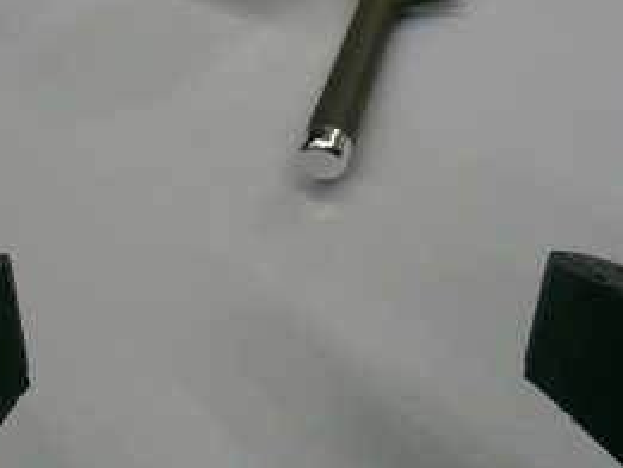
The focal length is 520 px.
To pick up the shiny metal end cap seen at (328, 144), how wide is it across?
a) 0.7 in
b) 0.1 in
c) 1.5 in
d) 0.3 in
a
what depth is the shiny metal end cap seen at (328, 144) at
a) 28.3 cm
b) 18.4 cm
b
